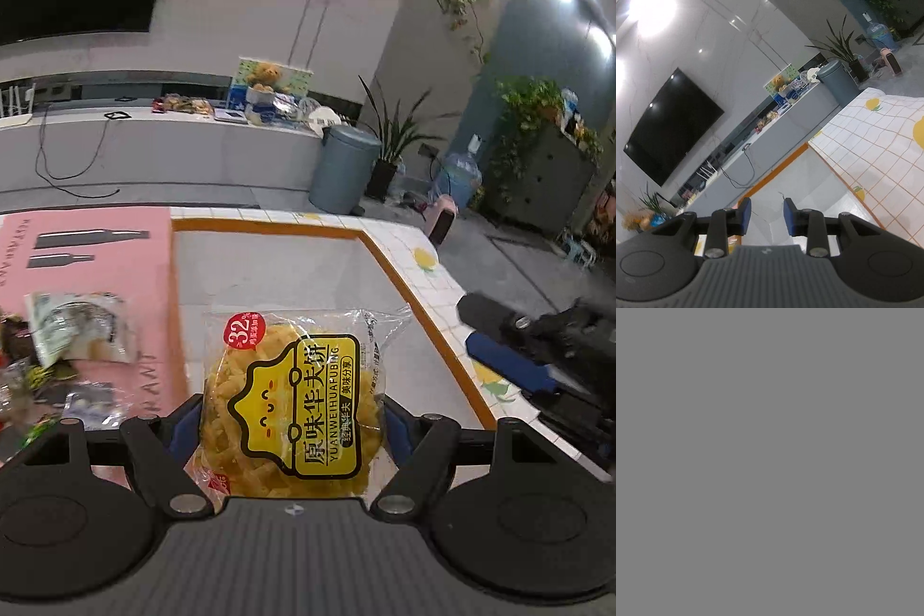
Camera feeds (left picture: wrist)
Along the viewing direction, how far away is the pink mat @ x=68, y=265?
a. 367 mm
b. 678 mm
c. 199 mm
a. 367 mm

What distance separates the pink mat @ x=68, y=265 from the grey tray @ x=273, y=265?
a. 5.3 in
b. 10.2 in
b. 10.2 in

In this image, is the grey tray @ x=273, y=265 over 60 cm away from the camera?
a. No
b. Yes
a. No

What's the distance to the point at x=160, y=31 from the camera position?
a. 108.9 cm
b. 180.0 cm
a. 108.9 cm

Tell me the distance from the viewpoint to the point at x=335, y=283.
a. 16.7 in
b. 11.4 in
a. 16.7 in

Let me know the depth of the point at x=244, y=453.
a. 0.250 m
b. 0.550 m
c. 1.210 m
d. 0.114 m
d. 0.114 m

